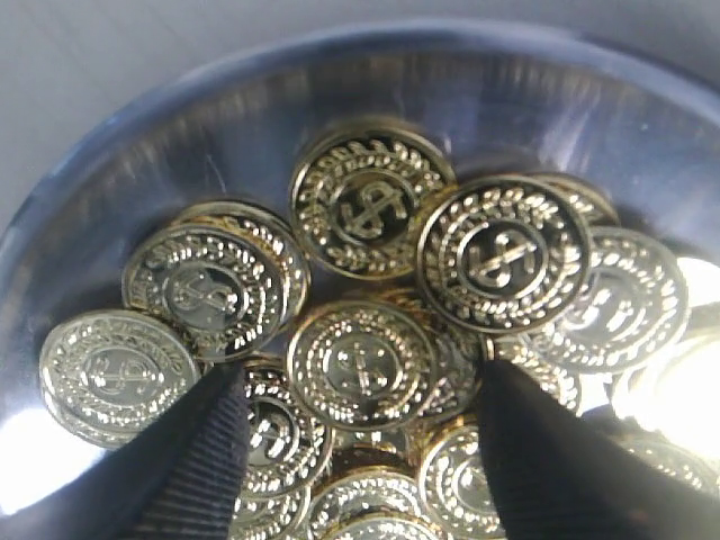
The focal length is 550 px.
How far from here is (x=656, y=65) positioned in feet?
0.320

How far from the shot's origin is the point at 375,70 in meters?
0.099

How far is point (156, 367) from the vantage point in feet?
0.405

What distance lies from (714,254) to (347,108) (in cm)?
7.7

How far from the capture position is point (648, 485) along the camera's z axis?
0.071 metres

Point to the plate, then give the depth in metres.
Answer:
(124, 179), 0.110 metres

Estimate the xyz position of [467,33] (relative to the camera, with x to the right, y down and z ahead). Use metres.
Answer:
(0.019, -0.037, 0.096)

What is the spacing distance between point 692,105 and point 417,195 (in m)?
0.050

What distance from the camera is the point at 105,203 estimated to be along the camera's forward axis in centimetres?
11.2

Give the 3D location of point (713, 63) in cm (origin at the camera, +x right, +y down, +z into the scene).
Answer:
(6.5, -3.4, 10.3)

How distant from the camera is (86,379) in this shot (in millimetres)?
126

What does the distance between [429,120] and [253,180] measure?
3.6cm

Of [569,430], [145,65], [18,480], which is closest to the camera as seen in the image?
[569,430]

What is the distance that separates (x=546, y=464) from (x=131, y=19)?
0.106 meters

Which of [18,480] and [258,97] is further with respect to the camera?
[18,480]

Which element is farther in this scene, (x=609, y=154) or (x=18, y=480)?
(x=18, y=480)

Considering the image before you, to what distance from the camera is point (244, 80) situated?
0.101 m

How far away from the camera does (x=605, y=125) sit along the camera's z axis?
0.102 m
